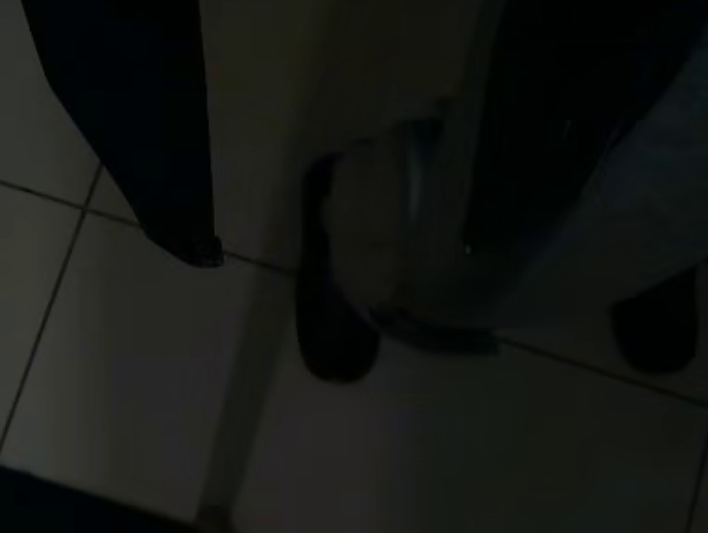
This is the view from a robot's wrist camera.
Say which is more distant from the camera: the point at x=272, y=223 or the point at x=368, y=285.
The point at x=272, y=223.
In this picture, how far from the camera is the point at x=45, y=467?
59.4 cm.
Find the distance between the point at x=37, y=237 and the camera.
63.6 cm.
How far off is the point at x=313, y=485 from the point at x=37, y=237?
32.6 cm.
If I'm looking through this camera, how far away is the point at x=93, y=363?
61.9 cm.
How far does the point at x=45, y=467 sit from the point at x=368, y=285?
39.6 cm.
